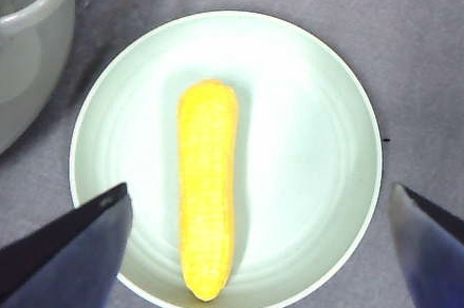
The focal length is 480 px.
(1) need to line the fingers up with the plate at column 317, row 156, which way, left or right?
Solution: right
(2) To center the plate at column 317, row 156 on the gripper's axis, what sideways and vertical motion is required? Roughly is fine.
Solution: right by 4cm / down by 8cm
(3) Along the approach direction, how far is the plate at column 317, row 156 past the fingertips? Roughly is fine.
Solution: 18cm
